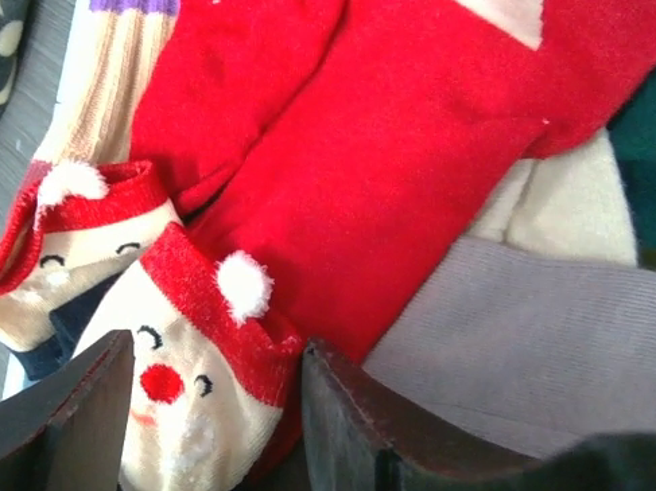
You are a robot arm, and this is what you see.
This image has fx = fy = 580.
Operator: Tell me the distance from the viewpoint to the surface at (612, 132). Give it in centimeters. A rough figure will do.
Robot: 13 cm
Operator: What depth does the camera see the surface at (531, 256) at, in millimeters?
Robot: 139 mm
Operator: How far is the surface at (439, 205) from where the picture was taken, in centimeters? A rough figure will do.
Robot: 14 cm
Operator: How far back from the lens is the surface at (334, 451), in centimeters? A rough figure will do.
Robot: 10 cm
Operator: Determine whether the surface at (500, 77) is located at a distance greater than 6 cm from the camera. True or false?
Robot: true
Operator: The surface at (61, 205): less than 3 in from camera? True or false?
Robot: false
